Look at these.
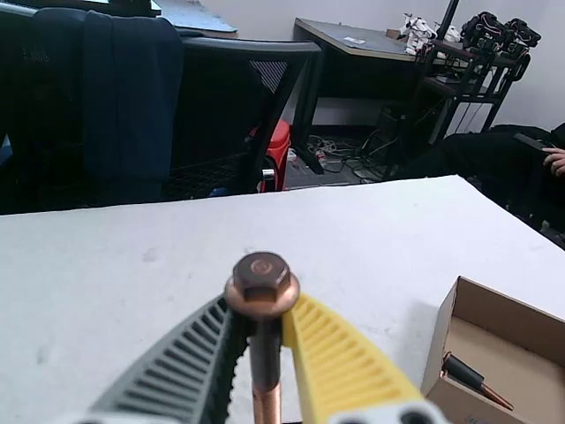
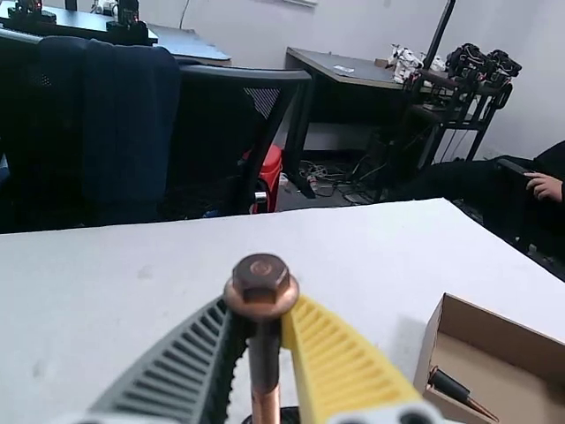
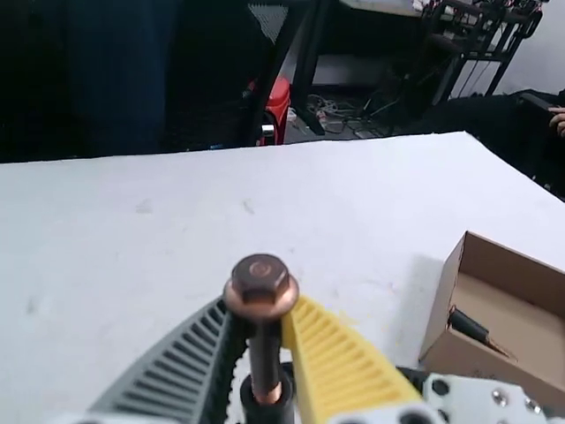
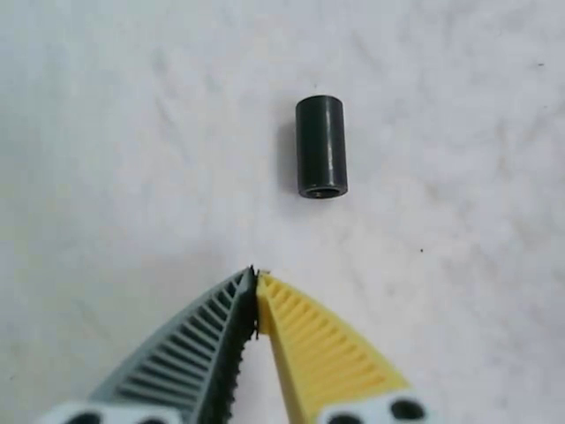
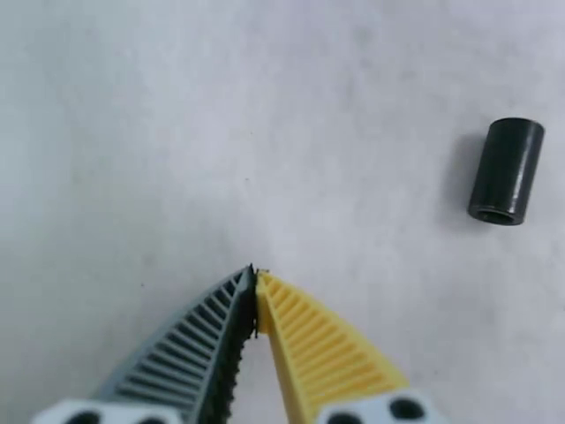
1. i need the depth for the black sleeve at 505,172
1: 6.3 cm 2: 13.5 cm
2
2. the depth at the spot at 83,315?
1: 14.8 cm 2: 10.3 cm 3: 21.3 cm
1
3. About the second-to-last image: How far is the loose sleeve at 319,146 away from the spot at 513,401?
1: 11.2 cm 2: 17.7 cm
1
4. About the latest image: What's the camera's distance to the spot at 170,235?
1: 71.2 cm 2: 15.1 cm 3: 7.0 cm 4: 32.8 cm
2
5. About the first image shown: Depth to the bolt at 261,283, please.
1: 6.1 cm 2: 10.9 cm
2
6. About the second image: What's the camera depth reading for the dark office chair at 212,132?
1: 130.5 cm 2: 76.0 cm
2
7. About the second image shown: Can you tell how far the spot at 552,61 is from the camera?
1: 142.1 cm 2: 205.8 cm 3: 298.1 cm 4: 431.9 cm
2
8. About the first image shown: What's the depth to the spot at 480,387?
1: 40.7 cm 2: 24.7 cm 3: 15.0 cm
1
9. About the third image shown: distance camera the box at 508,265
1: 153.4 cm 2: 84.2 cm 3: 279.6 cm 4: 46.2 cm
4
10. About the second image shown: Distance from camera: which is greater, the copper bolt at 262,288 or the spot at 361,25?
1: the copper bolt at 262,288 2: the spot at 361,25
2
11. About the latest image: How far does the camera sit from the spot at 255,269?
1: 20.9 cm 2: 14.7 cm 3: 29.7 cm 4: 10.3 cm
2
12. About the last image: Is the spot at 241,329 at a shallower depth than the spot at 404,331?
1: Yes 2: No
1
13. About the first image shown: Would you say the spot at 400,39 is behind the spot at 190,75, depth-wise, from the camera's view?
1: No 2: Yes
2
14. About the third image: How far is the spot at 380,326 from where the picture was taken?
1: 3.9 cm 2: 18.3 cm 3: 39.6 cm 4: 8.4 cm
3
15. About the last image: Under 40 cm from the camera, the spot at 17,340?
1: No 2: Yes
2
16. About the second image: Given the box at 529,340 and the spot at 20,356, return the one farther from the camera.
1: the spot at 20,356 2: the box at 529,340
2
